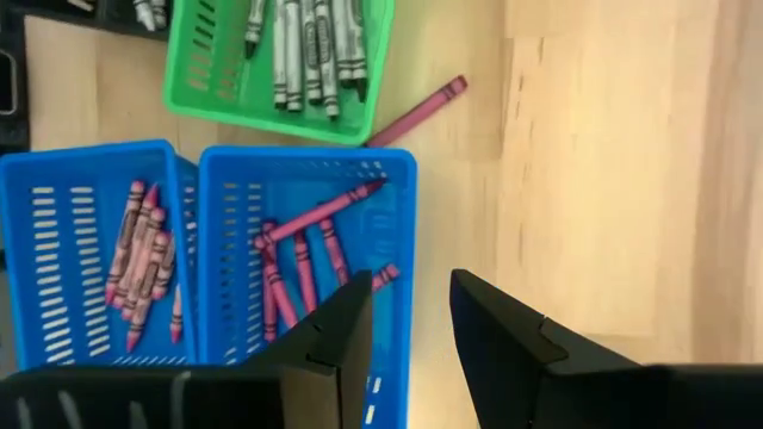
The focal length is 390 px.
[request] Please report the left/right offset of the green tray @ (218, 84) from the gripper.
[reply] 4.2 inches left, approximately.
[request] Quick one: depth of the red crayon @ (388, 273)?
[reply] Somewhere near 9.2 inches.
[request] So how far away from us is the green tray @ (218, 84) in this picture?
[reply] The green tray @ (218, 84) sits about 9.2 inches away.
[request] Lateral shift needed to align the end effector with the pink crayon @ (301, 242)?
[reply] 2.3 inches left to line up with the pink crayon @ (301, 242).
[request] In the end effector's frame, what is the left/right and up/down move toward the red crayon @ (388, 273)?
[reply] To line the gripper up with the red crayon @ (388, 273) in its own frame, it should move 0.2 inches left and 2.3 inches down.
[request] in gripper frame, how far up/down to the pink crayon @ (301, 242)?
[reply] The up/down offset of the pink crayon @ (301, 242) from the tool axis, in the end effector's frame, is 1.8 inches down.
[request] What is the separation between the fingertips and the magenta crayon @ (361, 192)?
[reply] Around 5.0 inches, I'd say.
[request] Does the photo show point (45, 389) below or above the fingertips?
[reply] In the photo, point (45, 389) is below the fingertips.
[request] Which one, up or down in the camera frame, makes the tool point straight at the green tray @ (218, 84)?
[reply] The answer is up.
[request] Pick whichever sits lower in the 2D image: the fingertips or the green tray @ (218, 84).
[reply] The fingertips are lower in the 2D image.
